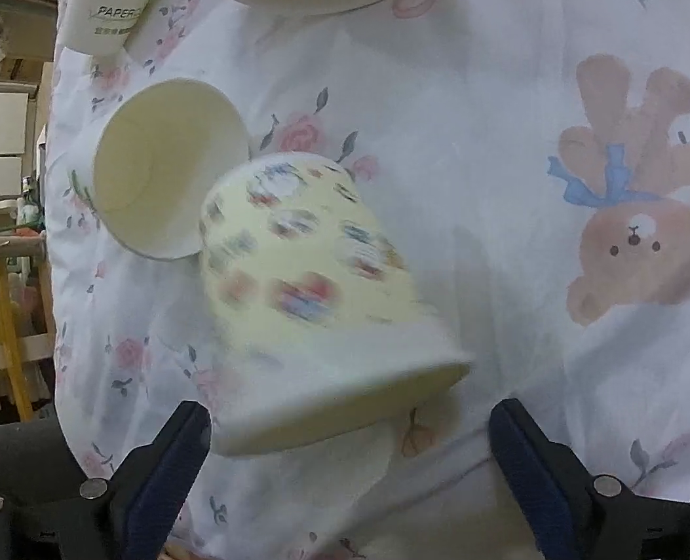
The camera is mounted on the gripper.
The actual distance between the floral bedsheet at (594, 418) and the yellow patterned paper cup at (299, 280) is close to 9 cm.
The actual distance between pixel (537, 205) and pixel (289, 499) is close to 15 cm.
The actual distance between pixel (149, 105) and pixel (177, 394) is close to 14 cm.
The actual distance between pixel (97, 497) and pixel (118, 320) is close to 17 cm.
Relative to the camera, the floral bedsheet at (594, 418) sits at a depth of 9 cm.
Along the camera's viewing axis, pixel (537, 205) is 11 cm out.
